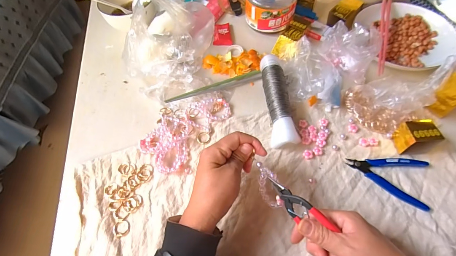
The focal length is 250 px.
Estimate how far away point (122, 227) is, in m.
0.368
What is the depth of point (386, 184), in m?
0.378
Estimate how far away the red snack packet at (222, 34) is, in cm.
57.0
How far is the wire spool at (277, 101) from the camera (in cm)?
45.0
